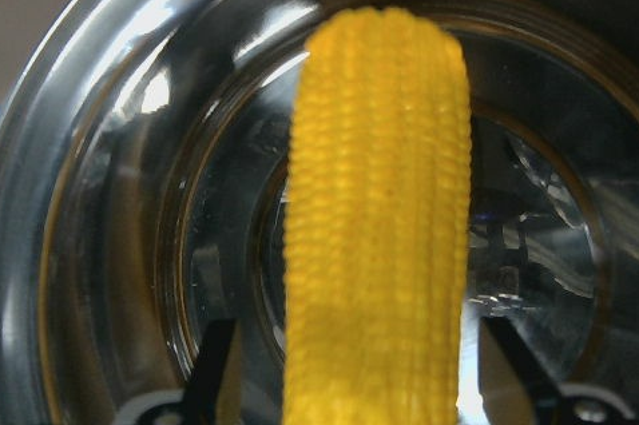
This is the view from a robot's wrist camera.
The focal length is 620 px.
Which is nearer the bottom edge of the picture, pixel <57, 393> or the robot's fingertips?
pixel <57, 393>

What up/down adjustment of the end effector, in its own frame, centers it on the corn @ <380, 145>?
up: 50 millimeters

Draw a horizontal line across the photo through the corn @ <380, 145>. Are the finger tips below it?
yes

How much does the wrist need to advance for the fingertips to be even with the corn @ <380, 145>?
29 millimeters

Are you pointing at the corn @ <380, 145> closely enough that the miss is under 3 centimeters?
no

